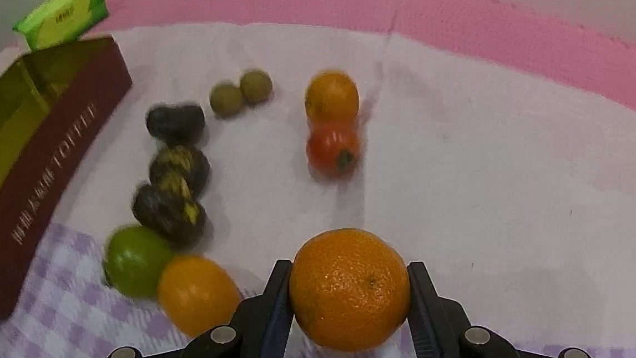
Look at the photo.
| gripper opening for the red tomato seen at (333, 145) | 2.9 cm |
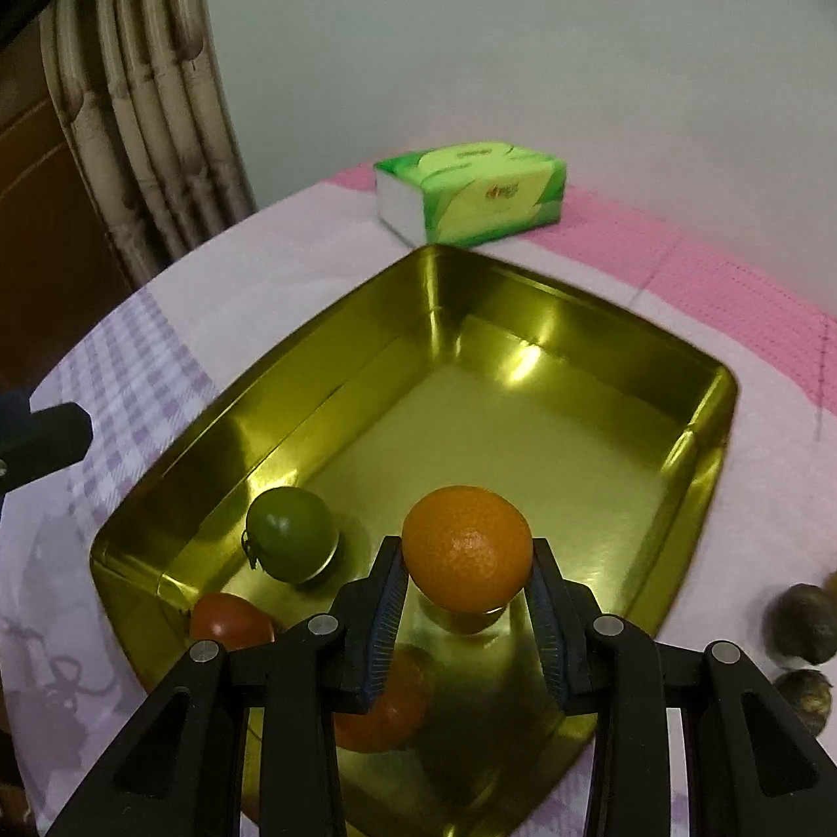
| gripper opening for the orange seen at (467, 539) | 3.6 cm |
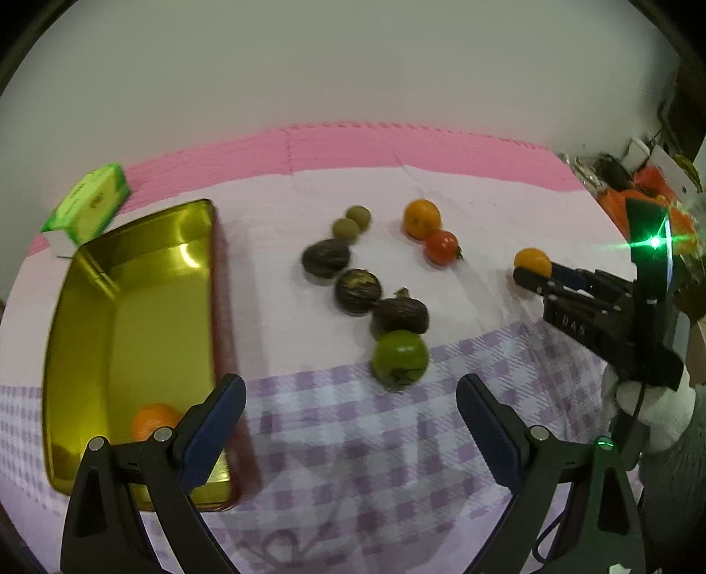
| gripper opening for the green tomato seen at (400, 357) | 3.8 cm |
